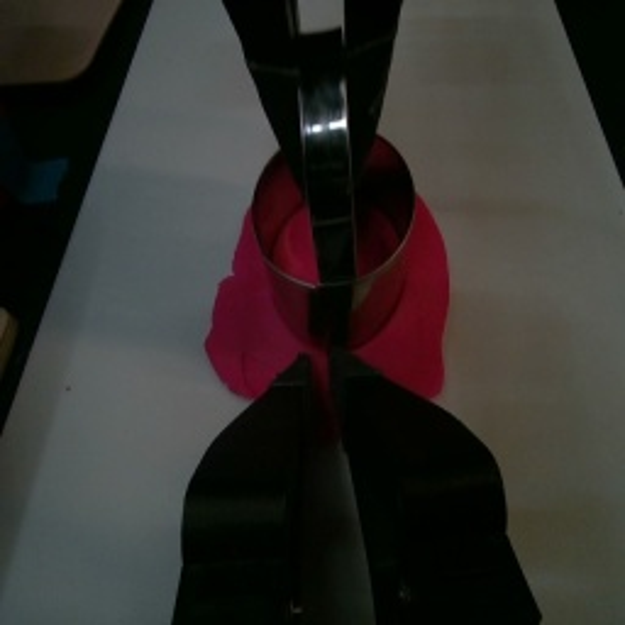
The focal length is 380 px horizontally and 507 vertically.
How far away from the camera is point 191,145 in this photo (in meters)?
0.21

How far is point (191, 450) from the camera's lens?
0.467ft

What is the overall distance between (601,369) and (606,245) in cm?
4.9

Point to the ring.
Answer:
(333, 245)

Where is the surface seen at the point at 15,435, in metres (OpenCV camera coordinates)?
(-0.118, 0.035, 0.148)

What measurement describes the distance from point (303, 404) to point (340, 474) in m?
0.03

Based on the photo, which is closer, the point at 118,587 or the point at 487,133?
the point at 118,587

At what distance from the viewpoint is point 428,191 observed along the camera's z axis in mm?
186

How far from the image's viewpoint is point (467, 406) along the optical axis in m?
0.14

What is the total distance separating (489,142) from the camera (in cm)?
19.7

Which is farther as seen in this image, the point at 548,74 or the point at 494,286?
the point at 548,74

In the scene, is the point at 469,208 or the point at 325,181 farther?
the point at 469,208

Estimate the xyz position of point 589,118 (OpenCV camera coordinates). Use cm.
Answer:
(14.6, -7.9, 20.1)

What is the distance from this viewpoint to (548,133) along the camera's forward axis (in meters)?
0.20

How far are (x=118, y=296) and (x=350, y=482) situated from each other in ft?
0.39

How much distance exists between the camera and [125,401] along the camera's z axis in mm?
151

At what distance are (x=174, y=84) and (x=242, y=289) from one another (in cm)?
13.2

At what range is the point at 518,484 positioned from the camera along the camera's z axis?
13.3 cm
